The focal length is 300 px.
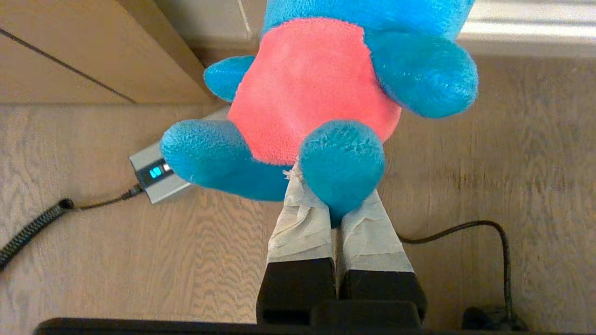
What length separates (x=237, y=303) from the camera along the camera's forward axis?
593 mm

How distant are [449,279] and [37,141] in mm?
877

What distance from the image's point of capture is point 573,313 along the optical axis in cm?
59.6

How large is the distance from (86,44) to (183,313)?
493 mm

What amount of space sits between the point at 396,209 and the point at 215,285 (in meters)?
0.39

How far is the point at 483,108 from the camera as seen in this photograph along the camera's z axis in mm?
621

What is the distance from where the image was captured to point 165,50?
1.243 feet

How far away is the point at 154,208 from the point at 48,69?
0.946ft

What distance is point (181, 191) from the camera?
56.8 cm

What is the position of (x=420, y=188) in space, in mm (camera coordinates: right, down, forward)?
(247, 35, 610)

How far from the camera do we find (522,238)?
60.5 centimetres

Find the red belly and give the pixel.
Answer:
(321, 88)

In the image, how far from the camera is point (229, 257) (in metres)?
0.60

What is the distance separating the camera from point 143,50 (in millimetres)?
375

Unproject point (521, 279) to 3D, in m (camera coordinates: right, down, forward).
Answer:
(0.448, 0.218, 0.600)
